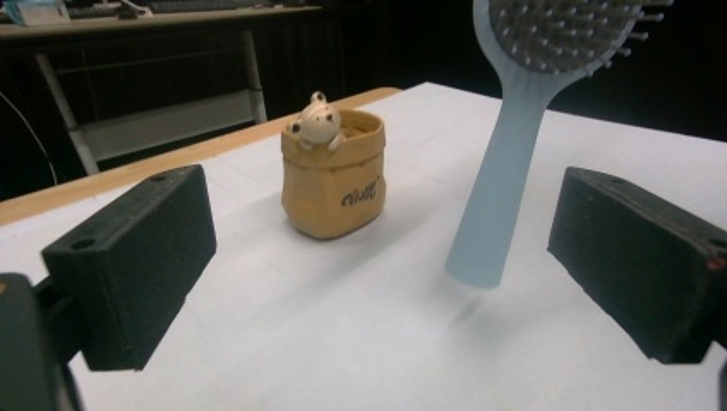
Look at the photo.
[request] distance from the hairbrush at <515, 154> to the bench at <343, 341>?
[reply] Around 5.3 inches.
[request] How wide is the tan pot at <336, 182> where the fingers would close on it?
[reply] 2.9 inches
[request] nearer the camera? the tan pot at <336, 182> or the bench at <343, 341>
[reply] The bench is closest.
